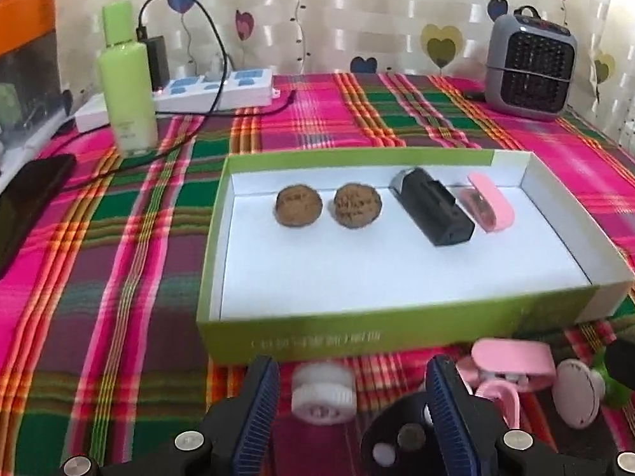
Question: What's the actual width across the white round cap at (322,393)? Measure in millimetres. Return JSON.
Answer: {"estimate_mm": 26}

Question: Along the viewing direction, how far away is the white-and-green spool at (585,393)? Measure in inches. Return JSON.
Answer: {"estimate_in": 5.8}

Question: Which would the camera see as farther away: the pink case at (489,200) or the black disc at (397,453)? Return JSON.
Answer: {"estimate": "pink case"}

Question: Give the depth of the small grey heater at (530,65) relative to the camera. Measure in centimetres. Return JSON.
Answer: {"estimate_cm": 39.3}

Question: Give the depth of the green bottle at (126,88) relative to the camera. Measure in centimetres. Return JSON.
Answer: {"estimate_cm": 28.3}

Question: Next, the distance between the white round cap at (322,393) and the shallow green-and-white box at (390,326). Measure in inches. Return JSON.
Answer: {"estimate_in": 1.8}

